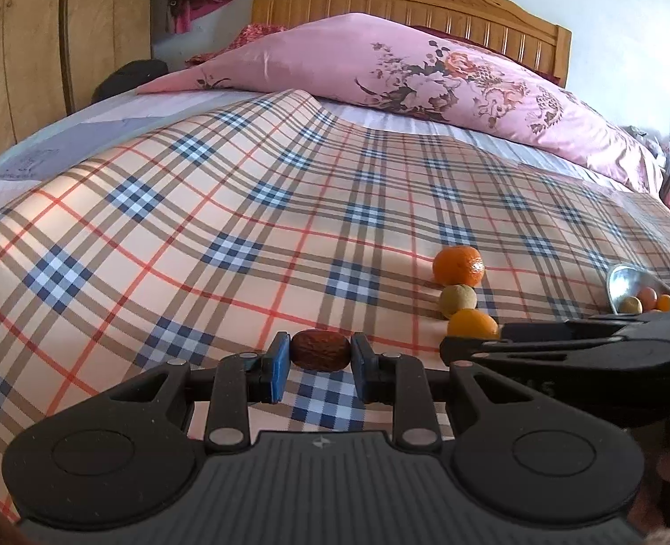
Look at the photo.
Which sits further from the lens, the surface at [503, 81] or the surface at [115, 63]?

The surface at [115, 63].

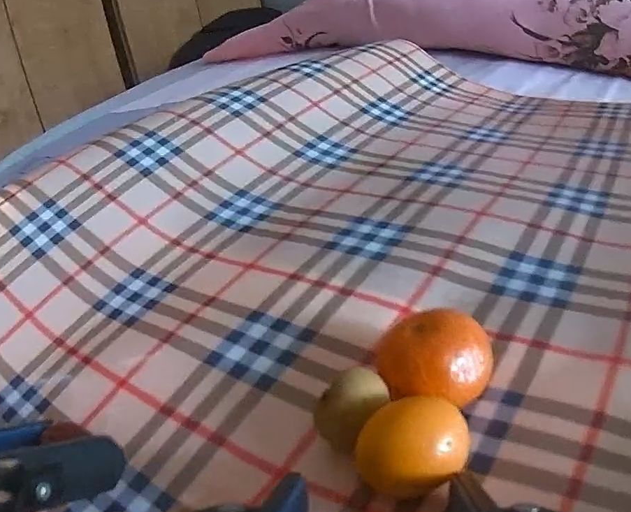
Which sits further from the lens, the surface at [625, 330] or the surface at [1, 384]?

The surface at [1, 384].

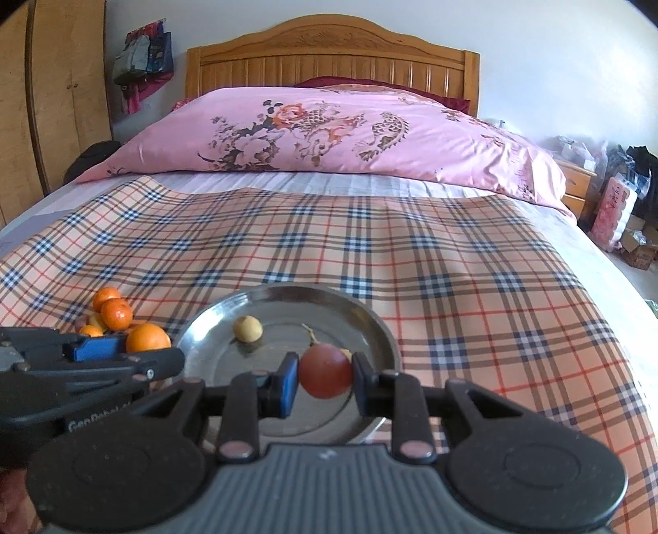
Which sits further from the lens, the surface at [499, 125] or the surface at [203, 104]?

The surface at [499, 125].

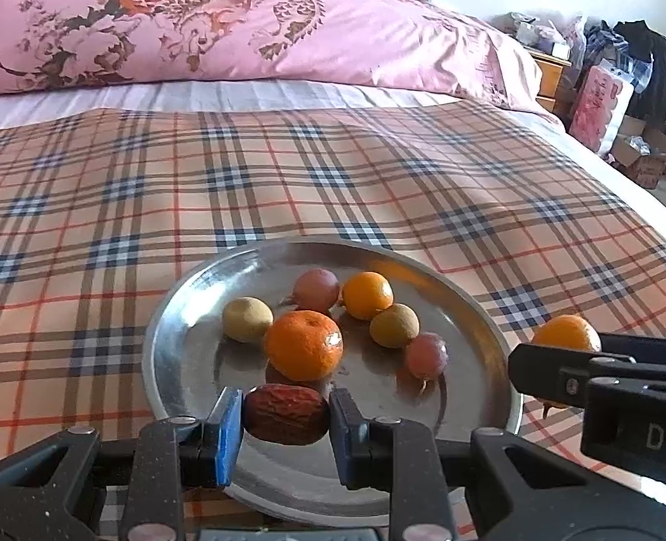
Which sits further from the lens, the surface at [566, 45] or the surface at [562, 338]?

The surface at [566, 45].

